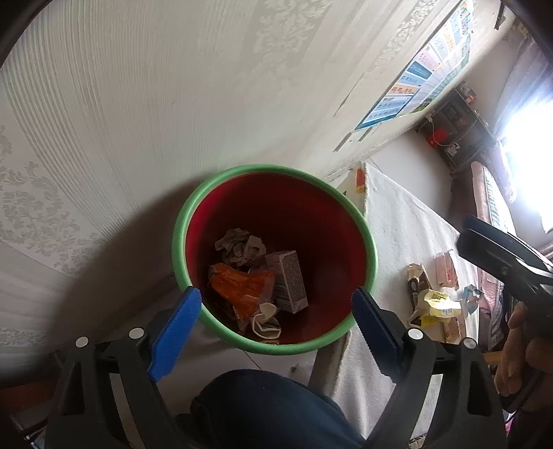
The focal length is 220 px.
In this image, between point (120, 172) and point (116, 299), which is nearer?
point (120, 172)

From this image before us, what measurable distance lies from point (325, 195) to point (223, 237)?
193 mm

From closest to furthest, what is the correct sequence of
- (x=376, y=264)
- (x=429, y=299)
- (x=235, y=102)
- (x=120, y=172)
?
(x=120, y=172) < (x=235, y=102) < (x=376, y=264) < (x=429, y=299)

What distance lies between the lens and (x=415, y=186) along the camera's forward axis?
128.4cm

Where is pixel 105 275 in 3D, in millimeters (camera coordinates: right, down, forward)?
(-273, 77, 257)

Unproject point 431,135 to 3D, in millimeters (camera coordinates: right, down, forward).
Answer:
(1653, -976, 1721)

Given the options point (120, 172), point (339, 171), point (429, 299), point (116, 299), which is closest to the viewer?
point (120, 172)

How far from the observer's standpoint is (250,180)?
29.4cm

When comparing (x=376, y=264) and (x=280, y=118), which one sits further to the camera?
(x=280, y=118)

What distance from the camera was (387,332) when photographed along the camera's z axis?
0.069 meters

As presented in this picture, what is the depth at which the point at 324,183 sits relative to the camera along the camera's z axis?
0.297 metres

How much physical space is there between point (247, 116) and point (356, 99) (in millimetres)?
274

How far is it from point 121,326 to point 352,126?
0.891m

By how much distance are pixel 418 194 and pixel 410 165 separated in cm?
28.8

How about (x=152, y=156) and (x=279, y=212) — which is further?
(x=279, y=212)

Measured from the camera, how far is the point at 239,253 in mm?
383

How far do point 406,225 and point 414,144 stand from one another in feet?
5.833

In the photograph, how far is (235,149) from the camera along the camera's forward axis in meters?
0.271

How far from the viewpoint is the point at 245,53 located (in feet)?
0.454

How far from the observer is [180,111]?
154 mm

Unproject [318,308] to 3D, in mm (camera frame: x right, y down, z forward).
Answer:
(67, 133, 322)

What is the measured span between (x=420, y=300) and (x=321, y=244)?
194mm

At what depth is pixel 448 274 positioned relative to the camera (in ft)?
1.123
